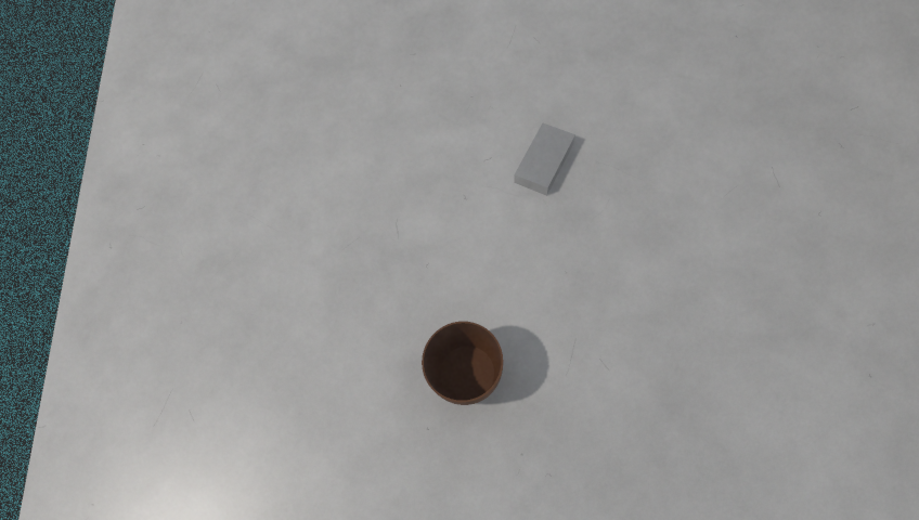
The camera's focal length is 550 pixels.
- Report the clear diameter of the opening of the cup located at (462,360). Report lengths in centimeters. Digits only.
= 6
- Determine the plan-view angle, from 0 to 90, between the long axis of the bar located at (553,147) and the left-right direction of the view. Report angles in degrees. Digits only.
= 62
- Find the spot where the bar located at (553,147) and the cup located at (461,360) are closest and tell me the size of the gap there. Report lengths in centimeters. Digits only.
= 15
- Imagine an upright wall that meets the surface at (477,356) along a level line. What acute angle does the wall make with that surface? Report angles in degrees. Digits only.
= 89
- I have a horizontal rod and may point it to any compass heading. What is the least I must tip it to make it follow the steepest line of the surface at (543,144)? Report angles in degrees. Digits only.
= 0
